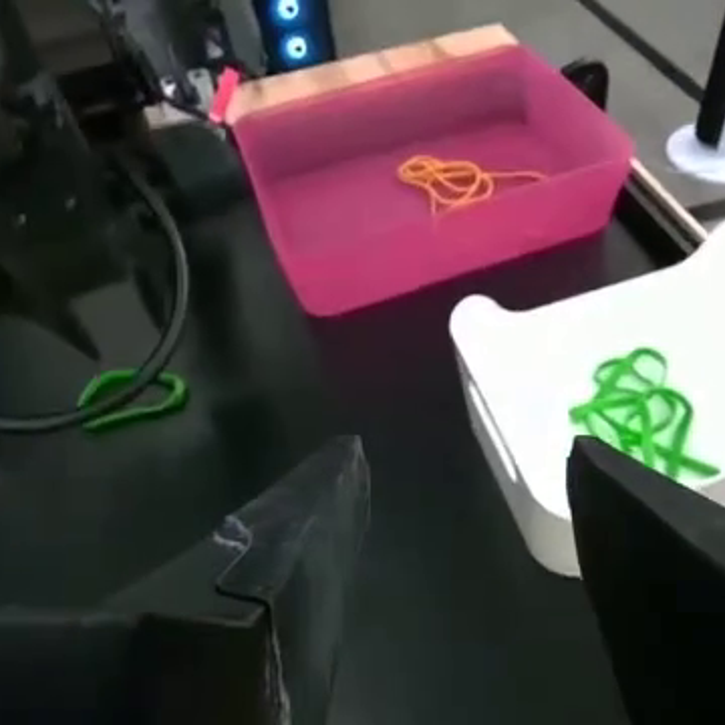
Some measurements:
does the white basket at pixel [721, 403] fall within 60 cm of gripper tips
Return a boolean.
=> True
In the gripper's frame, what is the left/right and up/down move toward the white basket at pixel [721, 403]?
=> Right by 16.3 cm and down by 10.0 cm
